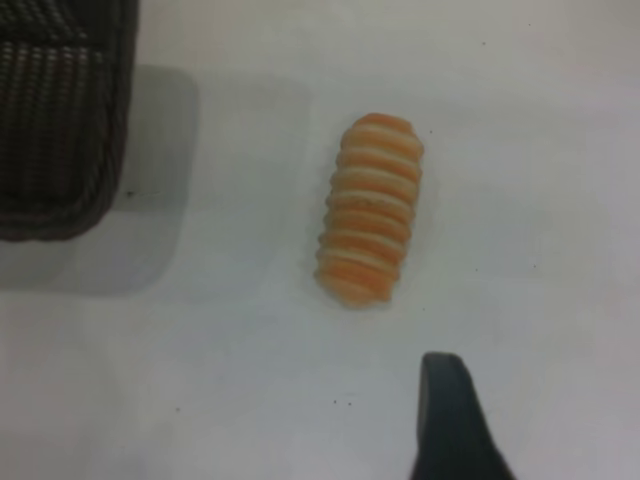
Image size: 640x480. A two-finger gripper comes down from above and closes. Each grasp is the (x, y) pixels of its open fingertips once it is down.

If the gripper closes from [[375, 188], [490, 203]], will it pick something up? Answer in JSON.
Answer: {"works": false, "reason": "finger_hits_object"}

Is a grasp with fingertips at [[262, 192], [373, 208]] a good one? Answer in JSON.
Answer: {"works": false, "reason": "finger_hits_object"}

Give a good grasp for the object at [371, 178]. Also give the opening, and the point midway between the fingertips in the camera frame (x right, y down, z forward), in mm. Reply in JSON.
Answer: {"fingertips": [[312, 202], [427, 219]], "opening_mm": 85, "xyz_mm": [40, -25, 448]}

